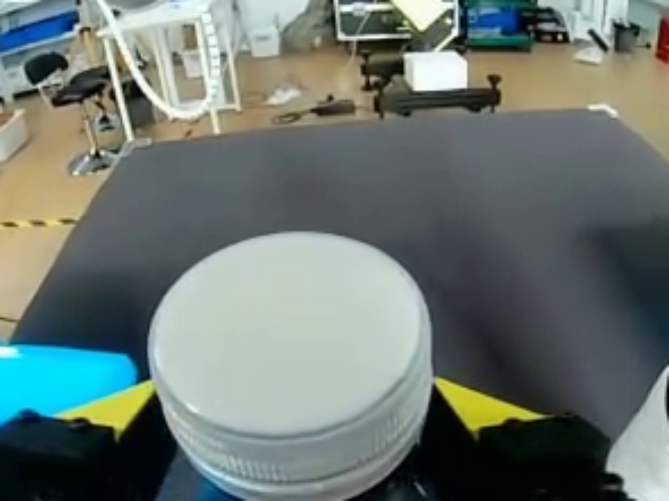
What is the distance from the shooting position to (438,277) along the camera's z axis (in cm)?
36.1

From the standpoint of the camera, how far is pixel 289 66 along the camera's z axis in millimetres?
3296

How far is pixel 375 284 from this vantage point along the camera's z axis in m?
0.08

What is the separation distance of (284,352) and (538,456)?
47 mm

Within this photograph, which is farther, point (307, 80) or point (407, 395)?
point (307, 80)

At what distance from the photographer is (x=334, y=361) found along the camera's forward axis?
7.1 cm

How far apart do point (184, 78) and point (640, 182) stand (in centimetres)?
291.2

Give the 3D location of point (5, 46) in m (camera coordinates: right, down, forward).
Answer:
(-2.879, -1.745, 3.194)

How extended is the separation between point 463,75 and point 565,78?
1117mm

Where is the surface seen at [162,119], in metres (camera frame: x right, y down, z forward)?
(-1.039, -0.786, 2.689)

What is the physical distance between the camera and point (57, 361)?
0.21 meters

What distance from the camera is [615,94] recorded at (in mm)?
2603

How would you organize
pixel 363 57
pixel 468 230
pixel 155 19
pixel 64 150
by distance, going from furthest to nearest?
pixel 363 57, pixel 64 150, pixel 155 19, pixel 468 230

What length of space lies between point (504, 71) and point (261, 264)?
3.36 metres

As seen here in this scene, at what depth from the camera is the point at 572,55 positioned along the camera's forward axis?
10.603 feet

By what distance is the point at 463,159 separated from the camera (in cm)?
50.4

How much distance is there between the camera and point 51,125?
2.83 meters

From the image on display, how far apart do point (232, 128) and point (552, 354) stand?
2.45 metres

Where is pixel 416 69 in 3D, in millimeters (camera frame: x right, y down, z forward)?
(416, -907, 2269)

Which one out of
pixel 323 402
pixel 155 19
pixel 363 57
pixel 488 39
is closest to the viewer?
pixel 323 402

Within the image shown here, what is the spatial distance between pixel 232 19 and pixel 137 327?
3.74 meters

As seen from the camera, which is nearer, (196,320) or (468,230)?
(196,320)

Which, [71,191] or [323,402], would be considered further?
[71,191]
